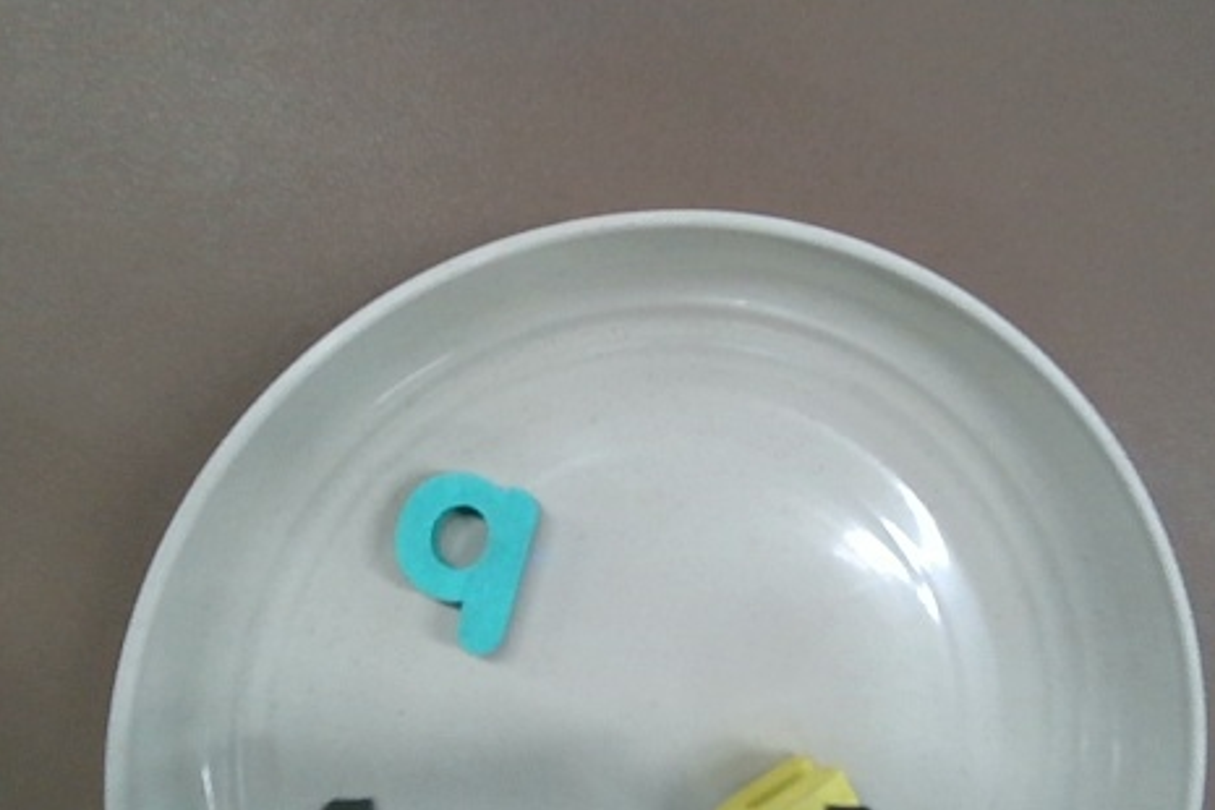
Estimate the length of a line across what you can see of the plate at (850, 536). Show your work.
Real span ≈ 19.3 cm
Edges: (124, 658), (1195, 658)
Span in pixels = 1195 − 124 = 1071 px
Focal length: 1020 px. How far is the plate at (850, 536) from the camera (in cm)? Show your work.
Depth = focal length × real span / span in pixels = 1020 × 19.3 / 1071 = 18.4 cm
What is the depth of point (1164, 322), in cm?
21.9
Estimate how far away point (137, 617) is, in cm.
16.6
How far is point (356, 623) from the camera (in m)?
0.188
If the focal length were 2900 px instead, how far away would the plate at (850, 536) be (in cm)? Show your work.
Depth = focal length × real span / span in pixels = 2900 × 19.3 / 1071 = 52.3 cm
